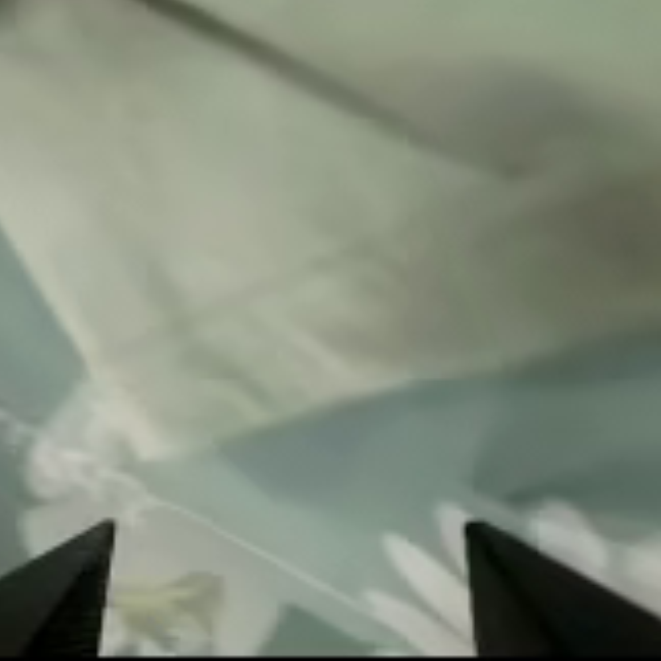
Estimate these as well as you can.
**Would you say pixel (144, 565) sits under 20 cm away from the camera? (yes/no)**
no

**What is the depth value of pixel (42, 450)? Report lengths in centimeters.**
About 29.7 cm from the camera.

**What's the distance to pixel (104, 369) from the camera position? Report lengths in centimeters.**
About 24.2 cm.

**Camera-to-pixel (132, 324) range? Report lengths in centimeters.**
It's about 22.1 cm away.

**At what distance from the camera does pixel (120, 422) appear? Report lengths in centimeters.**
Around 25.4 cm.

